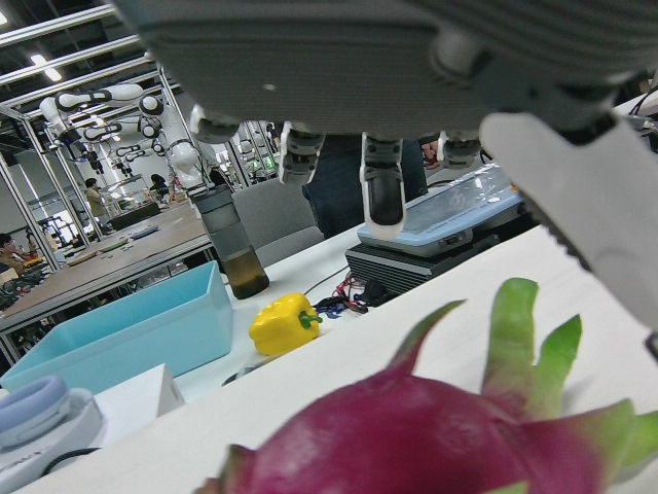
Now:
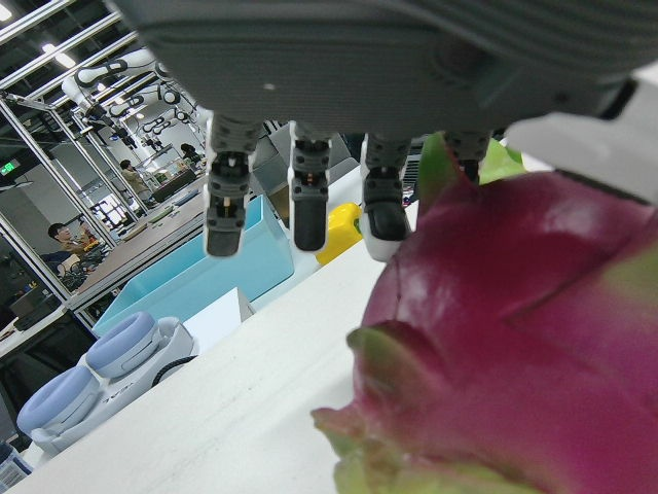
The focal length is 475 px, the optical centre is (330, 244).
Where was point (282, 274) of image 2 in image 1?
[218, 351]
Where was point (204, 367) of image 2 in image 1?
[101, 468]
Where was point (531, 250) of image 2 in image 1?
out of view
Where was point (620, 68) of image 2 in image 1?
on the gripper
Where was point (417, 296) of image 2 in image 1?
out of view
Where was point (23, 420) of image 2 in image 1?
out of view
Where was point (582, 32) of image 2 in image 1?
on the gripper
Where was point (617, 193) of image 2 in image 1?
on the gripper
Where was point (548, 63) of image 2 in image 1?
on the gripper
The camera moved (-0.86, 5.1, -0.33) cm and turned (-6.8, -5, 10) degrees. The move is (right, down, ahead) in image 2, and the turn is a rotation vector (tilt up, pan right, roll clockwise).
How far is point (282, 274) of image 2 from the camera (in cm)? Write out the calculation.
In image 1: (218, 351)
Lens distortion: small
With the camera's turn undone = (218, 351) rotated by (6.8, 5, -10) degrees = (277, 306)
Shift in y = 306 - 274 = 32 px
Pixels from centre = 306 - 244 = 62 px
Depth = (focal length * move down - pixels from centre * move ahead) / shift = (475 * 5.1 - 62 * (-0.33)) / 32 = (2422.5 - (-20.46)) / 32 = 2442.96 / 32 = 76.3 cm
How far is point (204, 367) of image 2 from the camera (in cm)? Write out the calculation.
In image 1: (101, 468)
Lens distortion: small
With the camera's turn undone = (101, 468) rotated by (6.8, 5, -10) degrees = (193, 426)
Shift in y = 426 - 367 = 59 px
Pixels from centre = 426 - 244 = 182 px
Depth = (focal length * move down - pixels from centre * move ahead) / shift = (475 * 5.1 - 182 * (-0.33)) / 59 = (2422.5 - (-60.06)) / 59 = 2482.56 / 59 = 42.1 cm
